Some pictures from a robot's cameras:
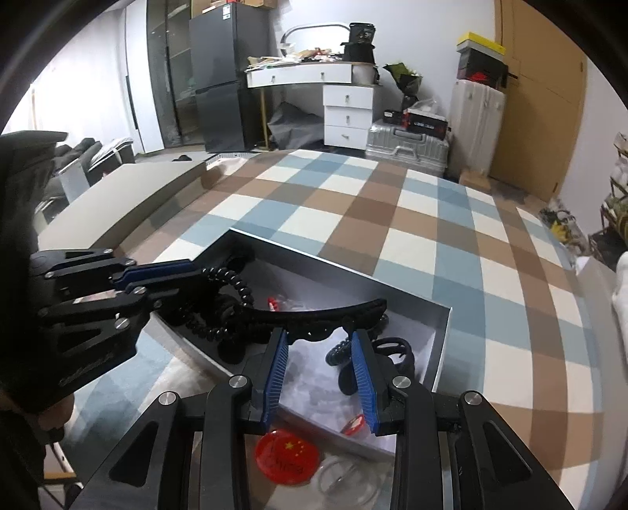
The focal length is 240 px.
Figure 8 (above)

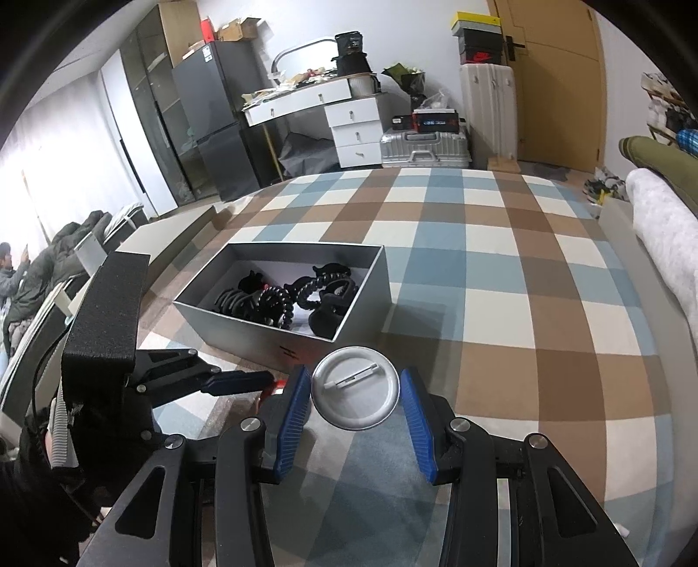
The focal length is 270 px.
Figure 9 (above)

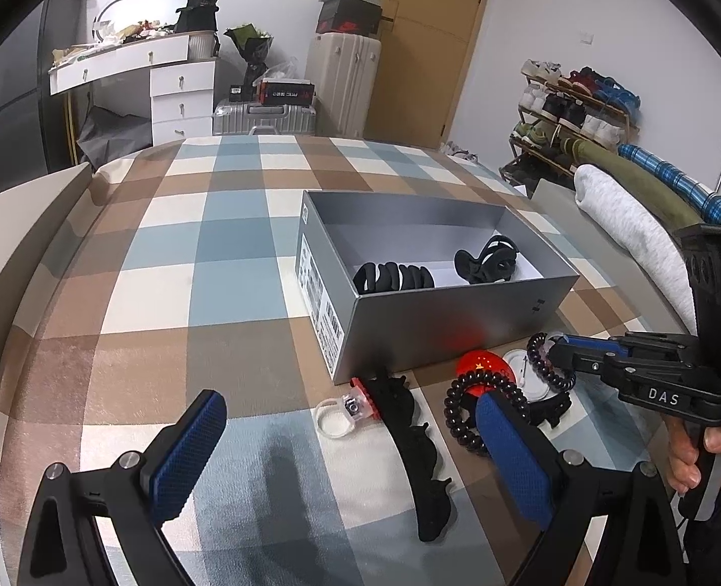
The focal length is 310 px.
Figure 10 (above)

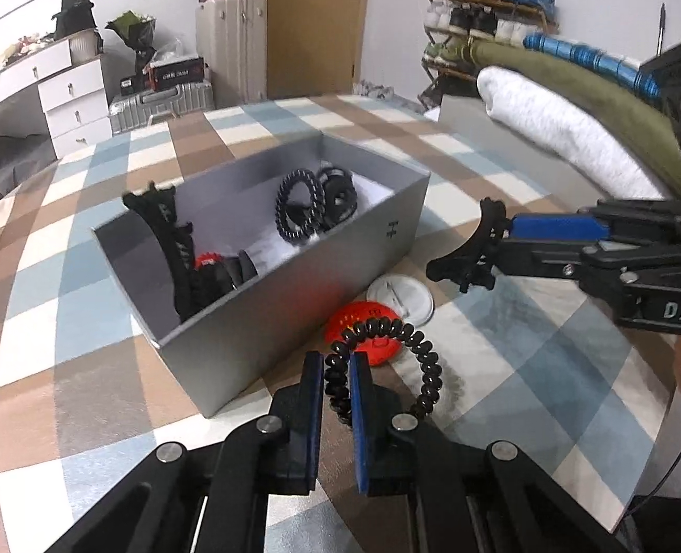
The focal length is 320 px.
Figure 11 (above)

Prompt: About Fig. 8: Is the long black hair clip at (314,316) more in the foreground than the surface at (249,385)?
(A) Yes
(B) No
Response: B

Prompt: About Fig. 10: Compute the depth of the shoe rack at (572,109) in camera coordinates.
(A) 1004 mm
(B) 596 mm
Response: A

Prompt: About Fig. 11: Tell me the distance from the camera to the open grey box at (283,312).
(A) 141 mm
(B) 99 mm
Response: A

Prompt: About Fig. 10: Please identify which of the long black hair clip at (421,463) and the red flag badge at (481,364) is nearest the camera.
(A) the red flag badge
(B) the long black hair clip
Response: B

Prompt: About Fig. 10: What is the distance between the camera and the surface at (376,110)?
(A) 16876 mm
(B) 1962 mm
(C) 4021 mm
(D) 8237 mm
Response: B

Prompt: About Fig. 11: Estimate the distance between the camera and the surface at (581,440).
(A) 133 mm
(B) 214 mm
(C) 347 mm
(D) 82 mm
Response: A

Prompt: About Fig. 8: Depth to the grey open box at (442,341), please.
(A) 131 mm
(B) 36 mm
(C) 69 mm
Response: A

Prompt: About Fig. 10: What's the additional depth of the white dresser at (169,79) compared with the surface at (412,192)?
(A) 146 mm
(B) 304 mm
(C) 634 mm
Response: C

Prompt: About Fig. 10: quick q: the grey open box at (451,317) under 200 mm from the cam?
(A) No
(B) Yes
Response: B

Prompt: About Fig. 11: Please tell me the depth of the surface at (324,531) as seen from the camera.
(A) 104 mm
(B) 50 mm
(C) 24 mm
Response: A

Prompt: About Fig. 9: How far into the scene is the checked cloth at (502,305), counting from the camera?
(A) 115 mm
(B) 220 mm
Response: B

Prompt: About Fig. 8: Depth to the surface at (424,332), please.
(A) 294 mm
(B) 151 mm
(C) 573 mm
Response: B

